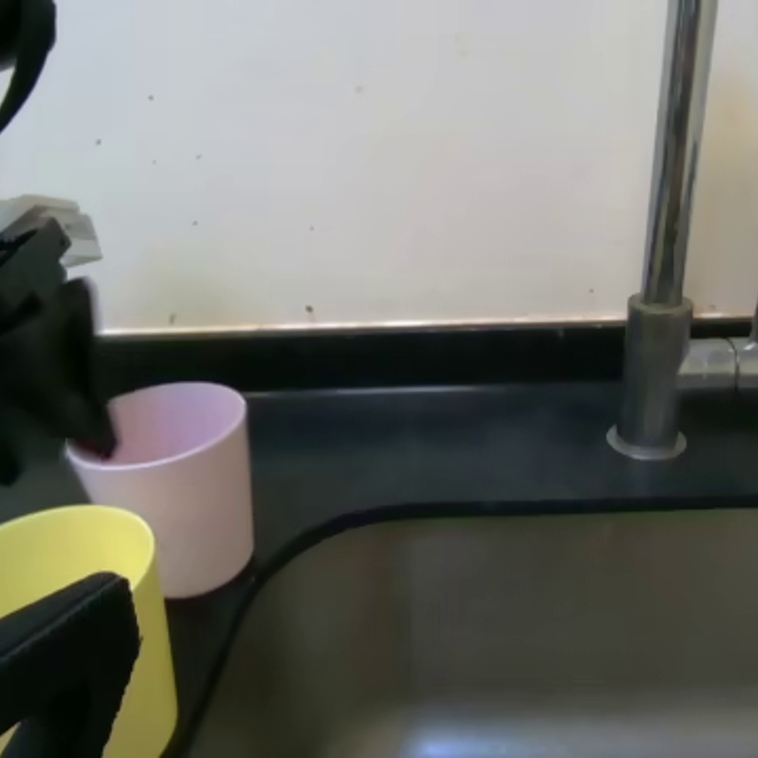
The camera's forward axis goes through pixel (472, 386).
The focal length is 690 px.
Q: Find the tap in the camera frame (x right, y forward, z up) and report its coordinates in cm.
A: 10.5, 35.5, 1.1
